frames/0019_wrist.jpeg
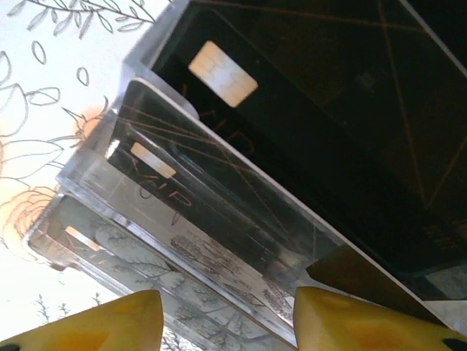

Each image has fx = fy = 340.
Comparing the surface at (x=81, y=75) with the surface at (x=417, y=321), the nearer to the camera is the surface at (x=417, y=321).
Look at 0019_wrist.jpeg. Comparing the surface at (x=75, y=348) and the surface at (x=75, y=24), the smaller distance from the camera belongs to the surface at (x=75, y=348).
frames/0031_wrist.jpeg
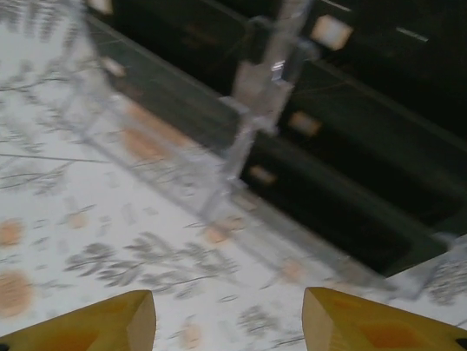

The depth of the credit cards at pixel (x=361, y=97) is 11.8 cm.
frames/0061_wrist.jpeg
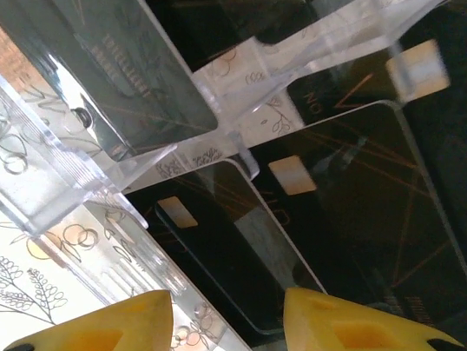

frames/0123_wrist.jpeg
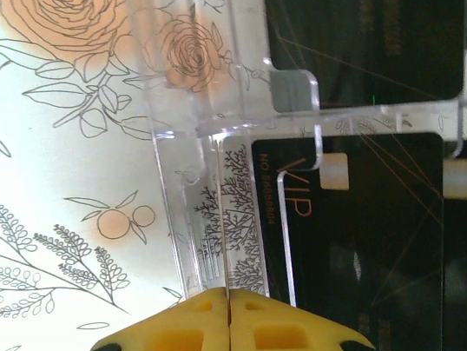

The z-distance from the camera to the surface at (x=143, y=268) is 12.8 cm.
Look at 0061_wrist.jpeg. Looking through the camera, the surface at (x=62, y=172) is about 12.2 cm away.
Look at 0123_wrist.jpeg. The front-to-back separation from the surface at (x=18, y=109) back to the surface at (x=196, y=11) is 2.1 cm.
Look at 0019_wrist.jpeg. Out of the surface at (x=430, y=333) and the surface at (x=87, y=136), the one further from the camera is the surface at (x=87, y=136).
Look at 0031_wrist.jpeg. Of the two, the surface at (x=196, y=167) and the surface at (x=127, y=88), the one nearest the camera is the surface at (x=127, y=88).
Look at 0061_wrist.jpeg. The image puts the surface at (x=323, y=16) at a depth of 6.5 cm.
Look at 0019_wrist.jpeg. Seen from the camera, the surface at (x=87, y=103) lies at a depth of 11.7 cm.
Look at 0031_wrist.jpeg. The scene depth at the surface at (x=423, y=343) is 6.4 cm.
